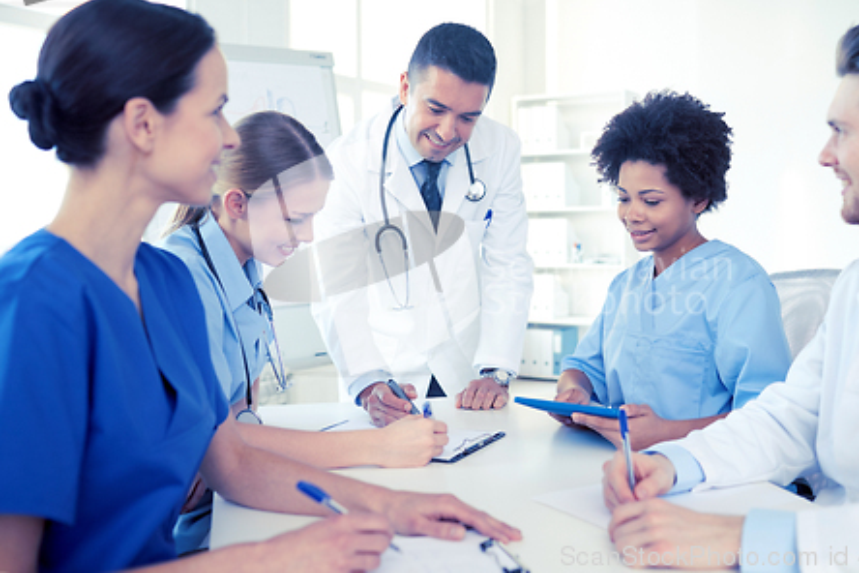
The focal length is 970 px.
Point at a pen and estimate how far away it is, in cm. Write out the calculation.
Pixel: (327, 502)
Edge pixels: (298, 482), (399, 550)
Span in pixels = sqrt((399 - 298)^2 + (550 - 482)^2) = 122 px
Actual span ≈ 13.1 cm
Depth = focal length * actual span / span in pixels = 970 * 13.1 / 122 = 104.2 cm
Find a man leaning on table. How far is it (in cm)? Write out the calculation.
Pixel: (442, 229)
Edge pixels: (403, 415), (445, 24)
Span in pixels = sqrt((445 - 403)^2 + (415 - 24)^2) = 393 px
Actual span ≈ 85.3 cm
Depth = focal length * actual span / span in pixels = 970 * 85.3 / 393 = 210.5 cm
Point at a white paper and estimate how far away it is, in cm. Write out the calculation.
Pixel: (689, 500)
Edge pixels: (538, 502), (809, 502)
Span in pixels = 809 - 538 = 271 px
Actual span ≈ 33.7 cm
Depth = focal length * actual span / span in pixels = 970 * 33.7 / 271 = 120.6 cm
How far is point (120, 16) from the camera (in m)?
1.050
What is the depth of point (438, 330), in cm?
213.2
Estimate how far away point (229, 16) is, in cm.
279.4
